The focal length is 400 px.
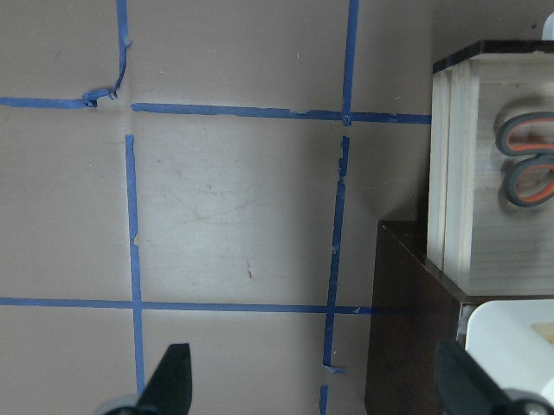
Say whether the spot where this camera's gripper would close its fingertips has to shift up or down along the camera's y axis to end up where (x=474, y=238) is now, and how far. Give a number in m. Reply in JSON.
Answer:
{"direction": "up", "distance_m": 0.029}

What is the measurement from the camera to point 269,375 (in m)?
0.527

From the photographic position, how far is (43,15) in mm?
411

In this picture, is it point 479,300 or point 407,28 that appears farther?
point 407,28

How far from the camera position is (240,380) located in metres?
0.527

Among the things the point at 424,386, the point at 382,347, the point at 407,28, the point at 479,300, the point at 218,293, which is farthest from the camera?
the point at 218,293

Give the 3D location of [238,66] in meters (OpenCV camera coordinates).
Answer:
(-0.045, -0.151, 0.429)

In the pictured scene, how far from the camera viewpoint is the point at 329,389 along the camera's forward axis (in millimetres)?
535

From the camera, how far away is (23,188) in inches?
17.92

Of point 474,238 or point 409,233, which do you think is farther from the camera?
point 409,233

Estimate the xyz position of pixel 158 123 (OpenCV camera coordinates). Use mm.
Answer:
(-134, -92, 442)

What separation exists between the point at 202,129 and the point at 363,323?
31.2 cm

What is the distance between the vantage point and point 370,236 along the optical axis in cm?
48.3

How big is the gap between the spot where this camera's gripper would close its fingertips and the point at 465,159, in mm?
218

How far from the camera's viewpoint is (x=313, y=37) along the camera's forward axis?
424 millimetres

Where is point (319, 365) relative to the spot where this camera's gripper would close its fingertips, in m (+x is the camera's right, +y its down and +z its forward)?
(0.039, 0.150, 0.365)

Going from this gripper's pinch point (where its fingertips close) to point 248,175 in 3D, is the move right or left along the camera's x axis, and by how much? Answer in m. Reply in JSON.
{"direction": "left", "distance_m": 0.048}

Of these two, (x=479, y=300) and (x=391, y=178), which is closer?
(x=479, y=300)

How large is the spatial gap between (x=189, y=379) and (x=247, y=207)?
33.2 cm

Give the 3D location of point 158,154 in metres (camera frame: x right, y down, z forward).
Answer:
(-0.137, -0.059, 0.450)

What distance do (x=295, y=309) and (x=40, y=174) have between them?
0.339 m

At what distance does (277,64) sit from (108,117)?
0.633 feet

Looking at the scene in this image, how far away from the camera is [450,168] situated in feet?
1.076

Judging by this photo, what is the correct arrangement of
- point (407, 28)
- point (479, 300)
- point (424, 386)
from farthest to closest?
1. point (407, 28)
2. point (424, 386)
3. point (479, 300)

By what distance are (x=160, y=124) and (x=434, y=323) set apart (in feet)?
1.110

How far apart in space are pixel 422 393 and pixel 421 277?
101 millimetres

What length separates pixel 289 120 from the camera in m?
0.446
